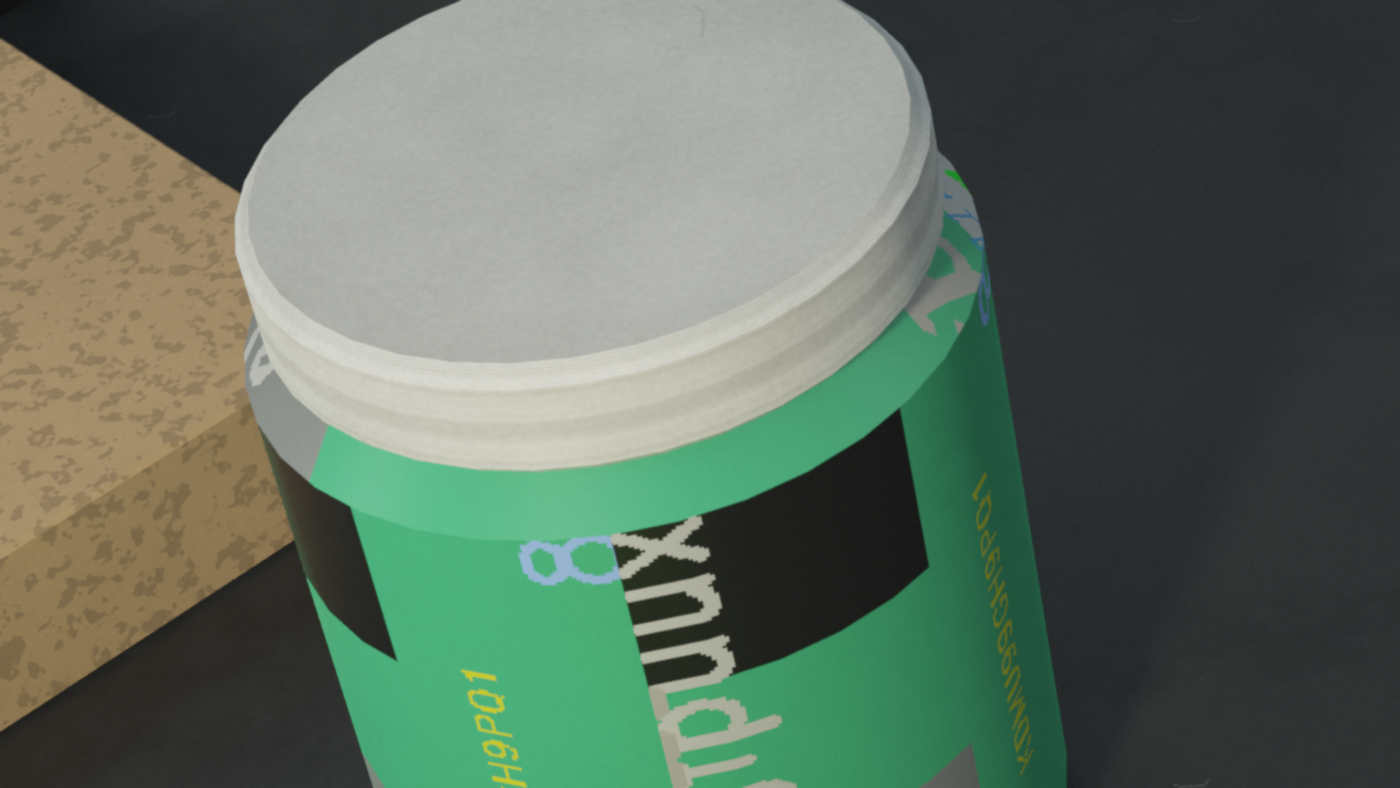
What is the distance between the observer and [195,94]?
66.0 cm

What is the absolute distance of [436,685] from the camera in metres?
0.435

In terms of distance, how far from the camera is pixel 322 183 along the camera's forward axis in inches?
17.19

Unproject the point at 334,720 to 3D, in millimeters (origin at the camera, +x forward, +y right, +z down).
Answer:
(530, -50, 45)

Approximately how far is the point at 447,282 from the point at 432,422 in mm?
17

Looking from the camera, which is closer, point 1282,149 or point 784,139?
point 784,139

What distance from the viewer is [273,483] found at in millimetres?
554

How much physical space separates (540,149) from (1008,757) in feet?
0.306

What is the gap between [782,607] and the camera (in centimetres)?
42.3

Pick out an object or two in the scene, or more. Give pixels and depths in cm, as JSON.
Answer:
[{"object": "jar", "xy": [647, 407], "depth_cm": 40.6}]

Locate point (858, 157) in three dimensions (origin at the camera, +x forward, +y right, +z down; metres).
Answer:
(0.422, 0.017, -0.026)

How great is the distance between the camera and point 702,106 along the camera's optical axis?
0.435m

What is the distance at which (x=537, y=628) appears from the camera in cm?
42.1

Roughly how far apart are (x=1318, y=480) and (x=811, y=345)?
0.144m

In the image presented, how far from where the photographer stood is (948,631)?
0.441 meters

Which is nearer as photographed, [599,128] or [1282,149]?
[599,128]

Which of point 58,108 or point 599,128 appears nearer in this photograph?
point 599,128

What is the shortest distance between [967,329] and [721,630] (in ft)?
0.143
